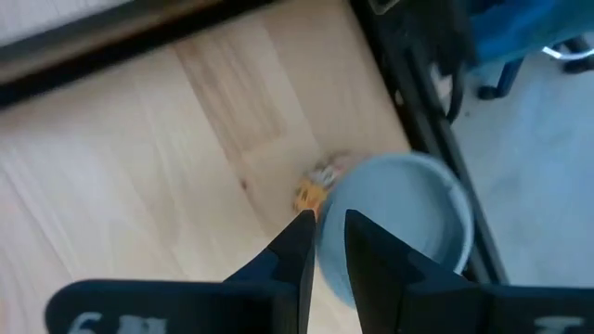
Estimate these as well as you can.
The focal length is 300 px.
From the camera, how far is point column 212, row 121?
A. 155 millimeters
B. 234 millimeters
A.
From this vantage point, how far off is point column 390, row 20?
A. 259 millimeters
B. 153 millimeters
C. 440 millimeters
B.
what's the real distance point column 75, row 27 to point column 285, row 38
A. 93 millimeters
B. 331 millimeters
C. 175 millimeters
D. 627 millimeters
A.
what is distance of point column 75, row 27 to the camera
A. 187 millimeters
B. 105 millimeters
C. 33 millimeters
D. 59 millimeters
B.
From this vantage point, how far off is point column 231, row 160?
A. 421 millimeters
B. 158 millimeters
C. 97 millimeters
D. 258 millimeters
B.
Calculate the distance from point column 275, row 144 to point column 4, row 87.
A. 122 millimeters
B. 61 millimeters
C. 86 millimeters
D. 173 millimeters
A.
